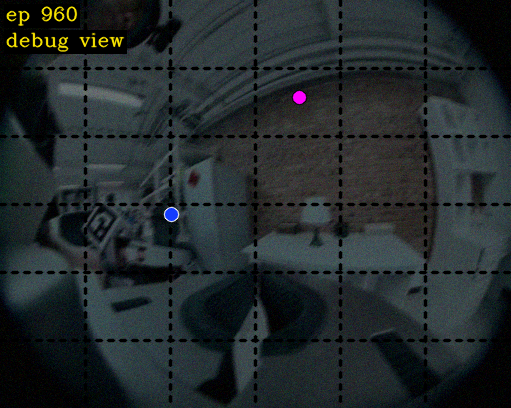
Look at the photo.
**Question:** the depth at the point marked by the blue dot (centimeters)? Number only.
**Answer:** 122.6

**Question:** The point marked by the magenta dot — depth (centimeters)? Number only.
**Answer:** 111.7

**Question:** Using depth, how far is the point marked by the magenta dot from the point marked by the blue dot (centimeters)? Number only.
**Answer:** 206.3

